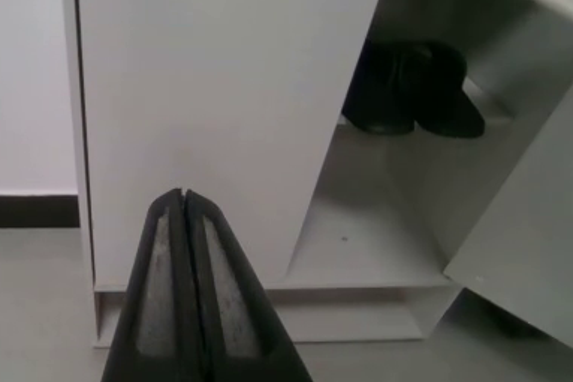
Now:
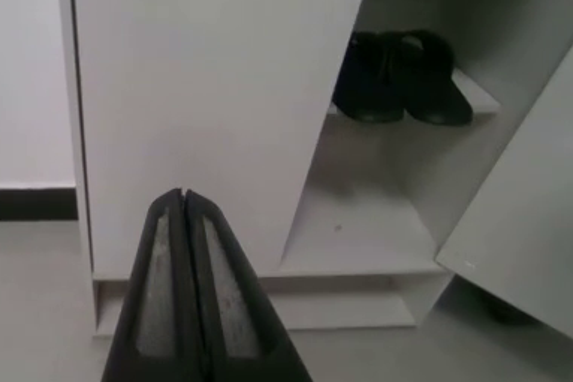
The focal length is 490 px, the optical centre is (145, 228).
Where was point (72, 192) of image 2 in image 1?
[74, 199]
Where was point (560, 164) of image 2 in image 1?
out of view
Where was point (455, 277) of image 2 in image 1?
[464, 291]
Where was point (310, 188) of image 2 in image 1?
[318, 196]
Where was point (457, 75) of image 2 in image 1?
[467, 86]
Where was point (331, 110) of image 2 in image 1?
[341, 119]
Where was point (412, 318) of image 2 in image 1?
[419, 331]
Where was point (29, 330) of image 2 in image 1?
[28, 341]
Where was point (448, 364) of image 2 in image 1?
[455, 379]
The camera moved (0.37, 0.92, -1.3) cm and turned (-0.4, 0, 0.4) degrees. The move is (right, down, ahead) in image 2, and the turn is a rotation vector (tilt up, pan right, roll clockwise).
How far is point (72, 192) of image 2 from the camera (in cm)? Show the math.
Same point in image 1: (74, 199)
Lens distortion: small
Without the rotation = (74, 199) rotated by (0.4, 0, -0.4) degrees = (74, 196)
Shift in y = 196 - 192 = 4 px, too small to triangulate
Depth ~ 81.3 cm
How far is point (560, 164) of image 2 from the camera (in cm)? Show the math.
Same point in image 1: out of view, so can't triangulate
Depth ~ 48.2 cm
